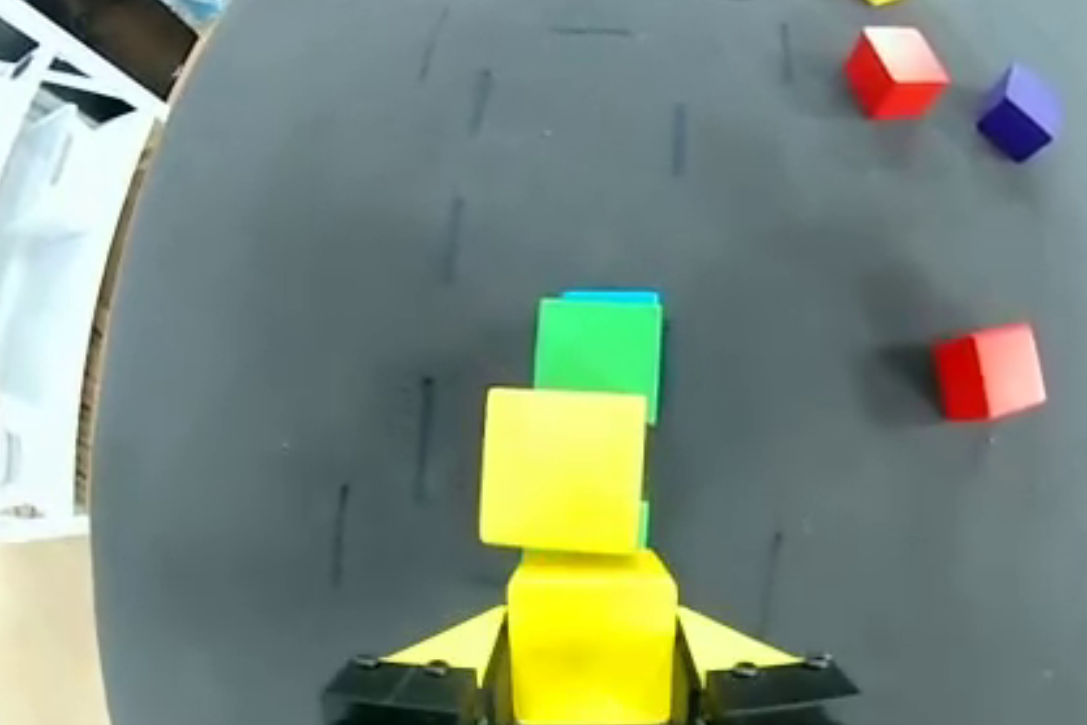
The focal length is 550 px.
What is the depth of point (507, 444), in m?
0.104
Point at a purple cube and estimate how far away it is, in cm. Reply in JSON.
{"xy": [1020, 121], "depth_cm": 15.9}
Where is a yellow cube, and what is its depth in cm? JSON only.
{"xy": [561, 449], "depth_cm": 10.3}
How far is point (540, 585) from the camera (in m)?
0.097
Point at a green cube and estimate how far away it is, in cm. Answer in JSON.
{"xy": [598, 345], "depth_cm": 13.3}
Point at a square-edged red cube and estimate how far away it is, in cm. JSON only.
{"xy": [991, 382], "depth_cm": 15.0}
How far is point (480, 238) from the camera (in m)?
0.200
